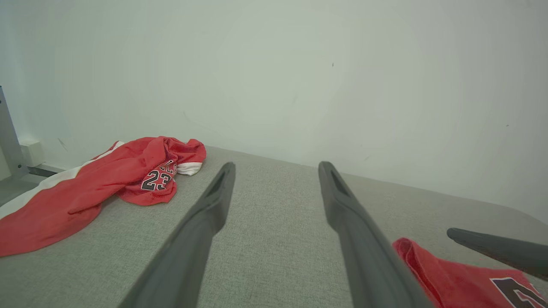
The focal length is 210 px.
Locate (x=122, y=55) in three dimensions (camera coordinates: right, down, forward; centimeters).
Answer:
(-44.6, -31.4, 58.4)

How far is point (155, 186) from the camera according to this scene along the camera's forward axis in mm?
301

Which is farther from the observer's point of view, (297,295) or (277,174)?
(277,174)

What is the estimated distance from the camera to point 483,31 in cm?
50.7

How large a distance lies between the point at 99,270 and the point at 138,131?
1.906ft

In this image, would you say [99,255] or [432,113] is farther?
[432,113]

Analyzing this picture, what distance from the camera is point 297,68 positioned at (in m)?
0.570

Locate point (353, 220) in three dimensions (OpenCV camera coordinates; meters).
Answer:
(0.028, 0.021, 0.074)

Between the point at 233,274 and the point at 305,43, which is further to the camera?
the point at 305,43

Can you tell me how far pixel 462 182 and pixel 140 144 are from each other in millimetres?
930

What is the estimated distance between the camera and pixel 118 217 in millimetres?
263

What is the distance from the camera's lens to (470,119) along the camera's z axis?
594 mm

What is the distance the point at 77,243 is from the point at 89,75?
0.636 metres

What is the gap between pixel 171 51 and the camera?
1.879ft

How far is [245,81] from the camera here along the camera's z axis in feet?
1.939

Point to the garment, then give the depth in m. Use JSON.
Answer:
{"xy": [441, 277], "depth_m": 0.230}

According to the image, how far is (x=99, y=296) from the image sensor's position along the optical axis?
18.3 centimetres

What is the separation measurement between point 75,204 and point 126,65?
525 millimetres
